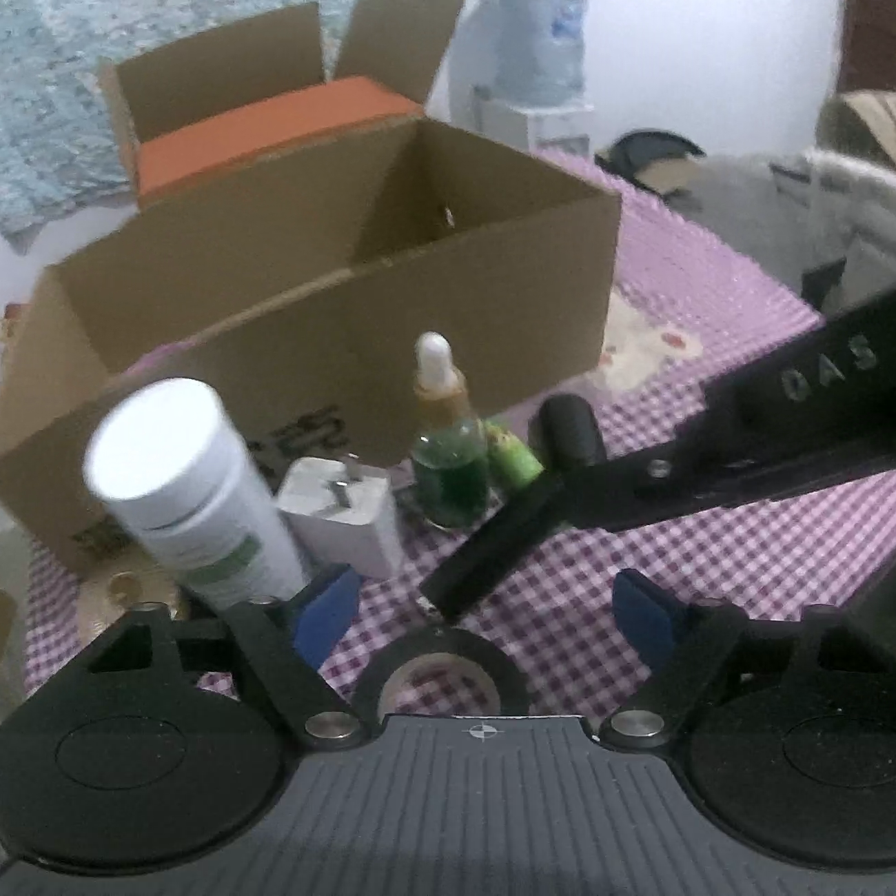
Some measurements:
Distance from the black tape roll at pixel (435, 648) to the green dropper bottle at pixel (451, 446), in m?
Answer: 0.08 metres
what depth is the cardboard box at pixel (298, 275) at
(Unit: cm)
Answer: 36 centimetres
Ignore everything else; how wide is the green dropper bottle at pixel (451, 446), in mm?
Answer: 25 millimetres
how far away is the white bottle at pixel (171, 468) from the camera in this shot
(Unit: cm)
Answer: 13 centimetres
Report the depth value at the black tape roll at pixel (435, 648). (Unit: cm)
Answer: 18 centimetres
